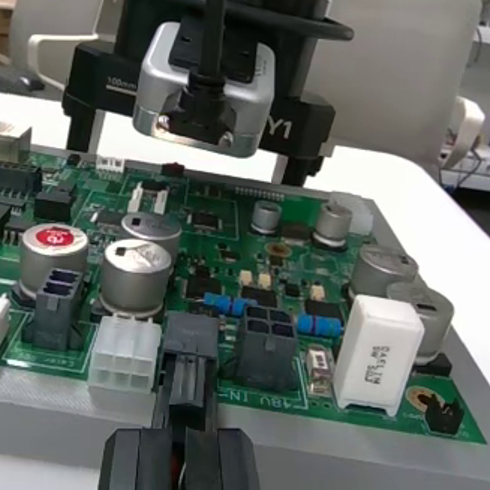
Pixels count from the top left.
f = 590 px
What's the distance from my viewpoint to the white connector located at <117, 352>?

Relative to the camera, the white connector located at <117, 352> sits at a depth of 12.8 centimeters.

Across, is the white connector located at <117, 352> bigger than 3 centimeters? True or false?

False

